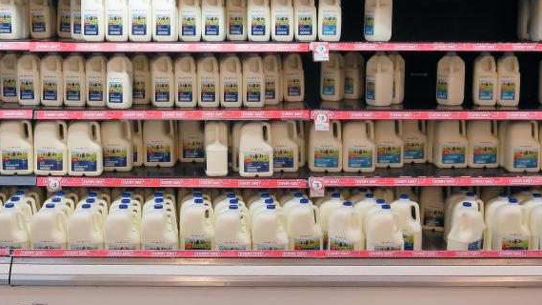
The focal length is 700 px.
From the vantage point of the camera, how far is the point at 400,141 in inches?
142

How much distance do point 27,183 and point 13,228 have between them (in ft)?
0.71

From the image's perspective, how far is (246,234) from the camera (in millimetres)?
3349

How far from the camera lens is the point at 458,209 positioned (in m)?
3.37

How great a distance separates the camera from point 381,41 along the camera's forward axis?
136 inches

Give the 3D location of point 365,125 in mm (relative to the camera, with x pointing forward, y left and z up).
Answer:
(3543, -476, 138)

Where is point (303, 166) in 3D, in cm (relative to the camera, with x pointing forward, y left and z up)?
(368, -17, -7)

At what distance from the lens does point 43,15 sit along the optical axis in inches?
136

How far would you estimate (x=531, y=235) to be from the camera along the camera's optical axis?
345cm

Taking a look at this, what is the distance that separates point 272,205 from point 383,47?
0.91m

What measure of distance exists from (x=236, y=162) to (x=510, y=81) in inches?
56.8

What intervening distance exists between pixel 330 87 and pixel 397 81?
1.16 ft

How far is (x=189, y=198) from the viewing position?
3.53 metres

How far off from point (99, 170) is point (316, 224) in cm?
109

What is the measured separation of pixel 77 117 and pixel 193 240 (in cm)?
80

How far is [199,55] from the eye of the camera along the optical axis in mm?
3559

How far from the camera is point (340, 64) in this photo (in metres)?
3.68

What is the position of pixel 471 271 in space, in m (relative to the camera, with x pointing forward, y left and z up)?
(3.24, -0.91, -0.54)
